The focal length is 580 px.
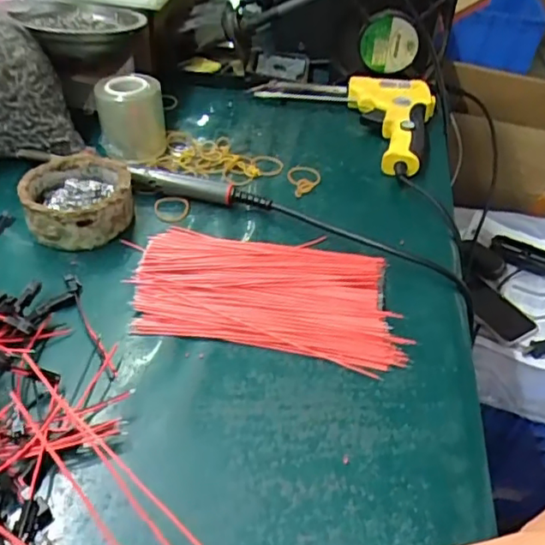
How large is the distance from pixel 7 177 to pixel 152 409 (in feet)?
0.975

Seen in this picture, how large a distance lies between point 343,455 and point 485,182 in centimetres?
85.4

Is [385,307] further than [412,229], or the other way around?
[412,229]

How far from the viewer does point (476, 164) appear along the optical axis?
3.397 ft

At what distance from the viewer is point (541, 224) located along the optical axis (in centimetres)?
109.5

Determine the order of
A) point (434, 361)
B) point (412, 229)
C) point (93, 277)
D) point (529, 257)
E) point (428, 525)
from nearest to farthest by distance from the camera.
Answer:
point (428, 525), point (434, 361), point (93, 277), point (412, 229), point (529, 257)

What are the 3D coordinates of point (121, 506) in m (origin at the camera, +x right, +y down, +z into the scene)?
(-0.081, 0.125, 0.311)

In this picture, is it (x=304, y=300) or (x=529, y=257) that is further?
(x=529, y=257)

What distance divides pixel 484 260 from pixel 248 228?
25.50 inches

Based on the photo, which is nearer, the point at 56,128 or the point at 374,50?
the point at 56,128

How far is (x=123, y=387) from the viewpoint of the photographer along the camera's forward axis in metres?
0.365

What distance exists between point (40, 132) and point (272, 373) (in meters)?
0.324

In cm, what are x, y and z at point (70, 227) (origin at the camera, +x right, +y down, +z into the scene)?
(-15.2, -3.4, 44.0)

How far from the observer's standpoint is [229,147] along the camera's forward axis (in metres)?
0.579

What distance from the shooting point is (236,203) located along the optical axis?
1.677 ft

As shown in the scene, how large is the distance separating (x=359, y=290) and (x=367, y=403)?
0.087 metres

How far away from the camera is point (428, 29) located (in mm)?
633

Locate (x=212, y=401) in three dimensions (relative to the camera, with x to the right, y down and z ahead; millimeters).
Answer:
(-37, 80, 363)

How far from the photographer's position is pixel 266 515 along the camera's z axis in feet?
1.017

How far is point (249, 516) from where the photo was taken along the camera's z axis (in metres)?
0.309

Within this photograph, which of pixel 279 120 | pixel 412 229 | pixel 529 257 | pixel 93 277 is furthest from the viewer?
pixel 529 257

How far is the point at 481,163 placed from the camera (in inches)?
41.06

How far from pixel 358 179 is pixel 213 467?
1.054 feet
